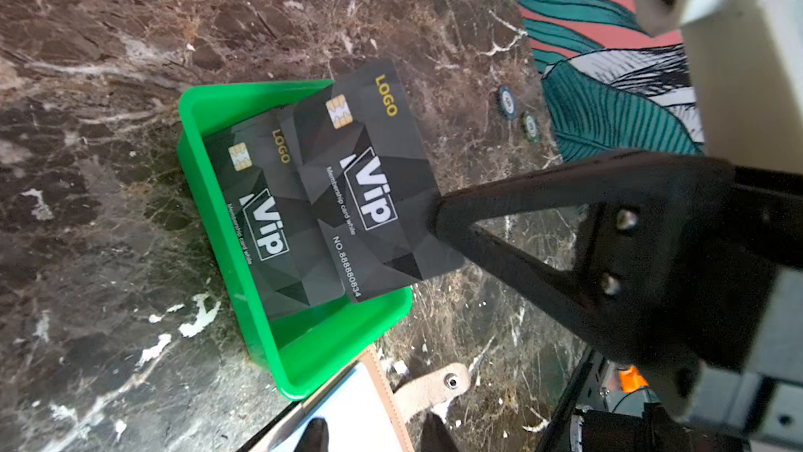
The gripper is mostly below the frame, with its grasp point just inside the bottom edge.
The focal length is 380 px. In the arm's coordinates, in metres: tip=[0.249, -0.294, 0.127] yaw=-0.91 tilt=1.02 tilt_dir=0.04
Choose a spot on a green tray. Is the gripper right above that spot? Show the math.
Green tray: at (306, 345)
Spot straight below the gripper: (198, 397)
Gap right in the picture: about 0.049 m
Gap up in the picture: about 0.020 m
Picture right, in the arm's axes = (cos(yaw), sin(yaw)) = (cos(-0.91), sin(-0.91)) = (0.614, -0.790)
Picture up, in the arm's axes = (-sin(yaw), cos(yaw)) = (0.790, 0.614)
Move = gap right * picture right + gap up * picture up = 0.049 * (0.614, -0.790) + 0.020 * (0.790, 0.614) = (0.046, -0.026) m
Goal = tip + move = (0.249, -0.294) + (0.046, -0.026) = (0.295, -0.320) m
Length of the move = sqrt(0.046^2 + (-0.026)^2) = 0.053 m
Lined up (within 0.02 m)? 0.053 >= 0.02, so no
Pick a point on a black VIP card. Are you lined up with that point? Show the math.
Black VIP card: at (351, 130)
Spot straight below the gripper: (198, 397)
Gap right in the picture: about 0.018 m
Gap up in the picture: about 0.100 m
Picture right, in the arm's axes = (cos(yaw), sin(yaw)) = (cos(-0.91), sin(-0.91)) = (0.614, -0.790)
Picture up, in the arm's axes = (-sin(yaw), cos(yaw)) = (0.790, 0.614)
Move = gap right * picture right + gap up * picture up = 0.018 * (0.614, -0.790) + 0.100 * (0.790, 0.614) = (0.090, 0.047) m
Goal = tip + move = (0.249, -0.294) + (0.090, 0.047) = (0.339, -0.247) m
Length of the move = sqrt(0.090^2 + 0.047^2) = 0.102 m
Lined up (within 0.02 m)? 0.102 >= 0.02, so no
